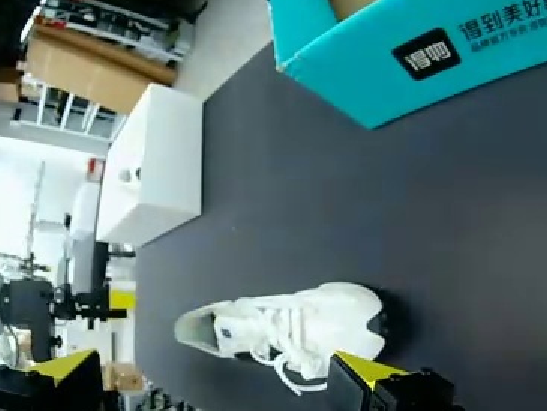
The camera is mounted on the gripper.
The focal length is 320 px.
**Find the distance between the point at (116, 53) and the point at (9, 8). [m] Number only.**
2.40

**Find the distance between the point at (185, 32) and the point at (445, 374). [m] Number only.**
3.73

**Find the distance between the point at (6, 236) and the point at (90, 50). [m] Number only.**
2.89

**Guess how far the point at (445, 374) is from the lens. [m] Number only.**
0.25

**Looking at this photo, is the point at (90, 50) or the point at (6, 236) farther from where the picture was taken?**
point at (6, 236)

